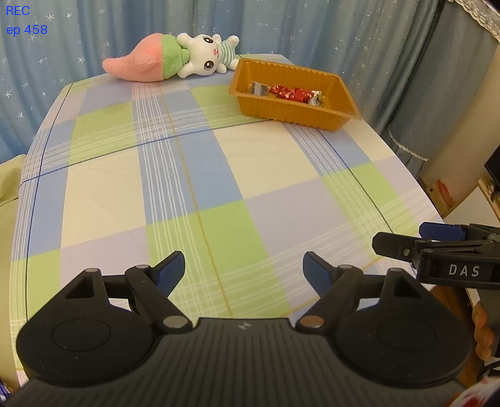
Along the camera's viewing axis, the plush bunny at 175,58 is 0.49 m out.
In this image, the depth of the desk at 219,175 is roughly 0.38 m.
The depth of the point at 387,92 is 1.12 m.
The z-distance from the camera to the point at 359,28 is 0.81 m.
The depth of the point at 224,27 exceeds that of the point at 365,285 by 0.62 m.
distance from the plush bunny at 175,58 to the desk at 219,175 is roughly 0.36 m
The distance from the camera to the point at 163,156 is 0.39 m.
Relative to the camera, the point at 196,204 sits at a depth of 0.34 m.
